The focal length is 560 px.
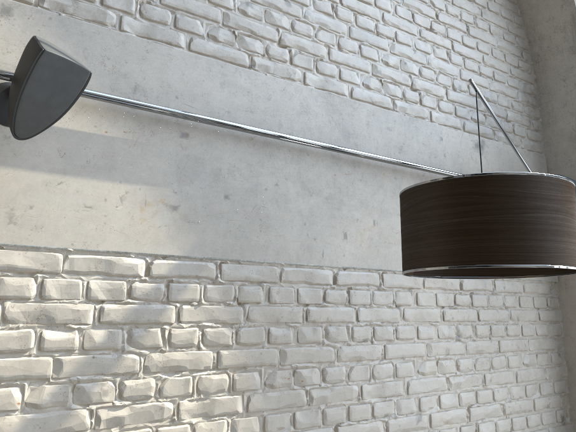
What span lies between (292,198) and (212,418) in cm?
88

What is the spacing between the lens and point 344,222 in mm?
2455

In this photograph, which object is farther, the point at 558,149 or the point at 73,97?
the point at 558,149

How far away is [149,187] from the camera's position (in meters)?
1.97

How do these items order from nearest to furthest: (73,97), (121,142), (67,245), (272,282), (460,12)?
(73,97), (67,245), (121,142), (272,282), (460,12)

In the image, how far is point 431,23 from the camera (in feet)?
9.90

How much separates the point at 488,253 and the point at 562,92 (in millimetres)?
2337

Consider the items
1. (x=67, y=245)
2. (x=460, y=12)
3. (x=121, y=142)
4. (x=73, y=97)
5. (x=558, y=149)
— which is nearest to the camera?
(x=73, y=97)

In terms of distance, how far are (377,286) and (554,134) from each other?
177 centimetres

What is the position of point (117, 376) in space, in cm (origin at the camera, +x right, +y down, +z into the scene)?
(-54, 51, 184)

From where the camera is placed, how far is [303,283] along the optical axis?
230 centimetres

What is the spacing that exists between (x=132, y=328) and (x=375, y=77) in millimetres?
1627

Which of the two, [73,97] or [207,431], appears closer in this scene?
[73,97]

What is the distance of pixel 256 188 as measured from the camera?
7.28 ft

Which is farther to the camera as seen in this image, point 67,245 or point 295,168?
point 295,168

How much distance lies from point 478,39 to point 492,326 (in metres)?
1.65

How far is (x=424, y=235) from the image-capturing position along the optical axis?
1.71m

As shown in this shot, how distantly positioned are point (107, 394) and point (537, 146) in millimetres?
2854

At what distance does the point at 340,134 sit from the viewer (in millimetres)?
2514

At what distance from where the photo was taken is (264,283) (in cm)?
219

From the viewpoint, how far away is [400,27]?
2.86 meters

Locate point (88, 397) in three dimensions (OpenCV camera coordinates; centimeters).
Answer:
(-61, 55, 177)

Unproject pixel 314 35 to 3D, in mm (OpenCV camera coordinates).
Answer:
(119, -819, 2513)
